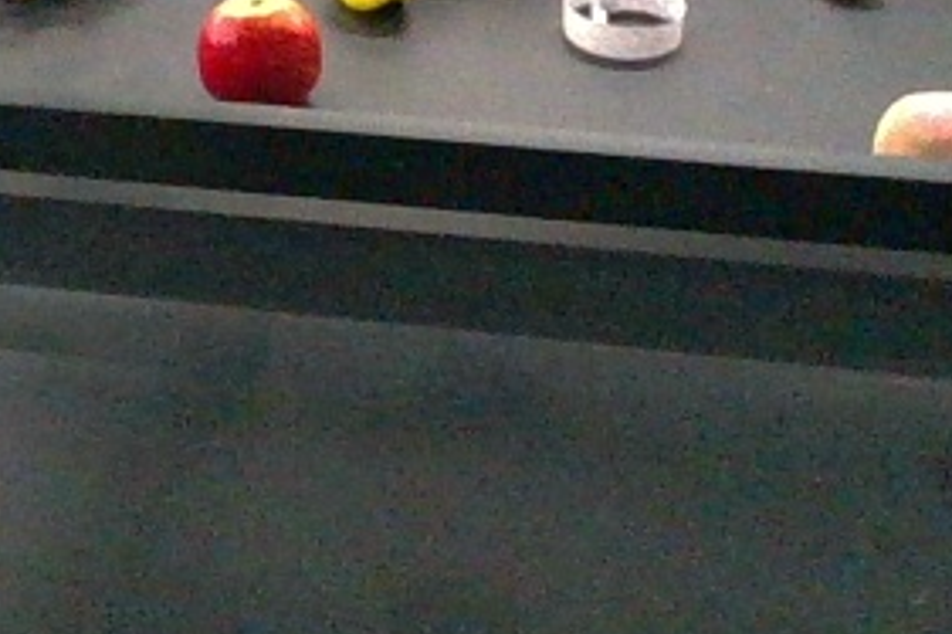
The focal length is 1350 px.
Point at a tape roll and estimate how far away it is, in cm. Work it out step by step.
Pixel: (648, 8)
Edge pixels: (565, 16), (683, 25)
Apparent size = sqrt((683 - 565)^2 + (25 - 16)^2) = 118 px
Real size: about 9.5 cm
Distance = focal length * real size / apparent size = 1350 * 9.5 / 118 = 108.7 cm
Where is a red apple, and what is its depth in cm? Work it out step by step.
Pixel: (259, 52)
Edge pixels: (198, 45), (320, 45)
Apparent size = 320 - 198 = 122 px
Real size: about 9.0 cm
Distance = focal length * real size / apparent size = 1350 * 9.0 / 122 = 99.6 cm
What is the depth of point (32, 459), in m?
0.71
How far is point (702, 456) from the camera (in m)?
0.70
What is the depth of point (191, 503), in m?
0.68
